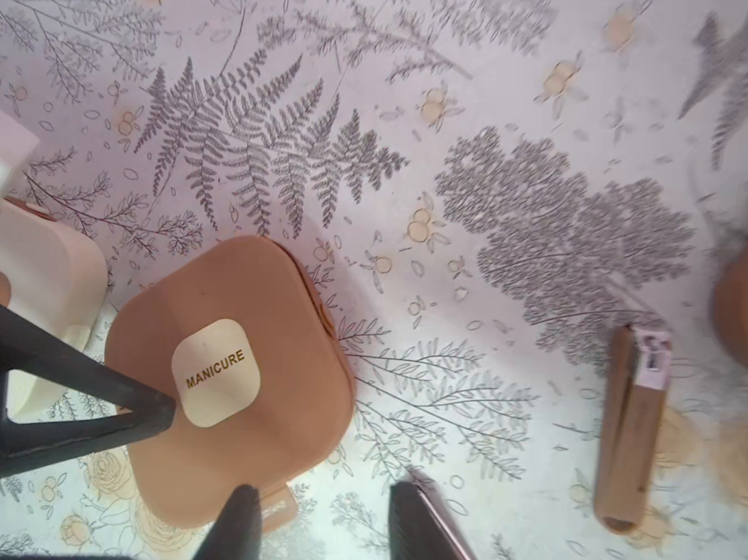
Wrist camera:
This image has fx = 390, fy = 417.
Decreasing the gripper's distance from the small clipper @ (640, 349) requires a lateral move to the right.
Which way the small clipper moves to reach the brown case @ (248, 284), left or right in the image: left.
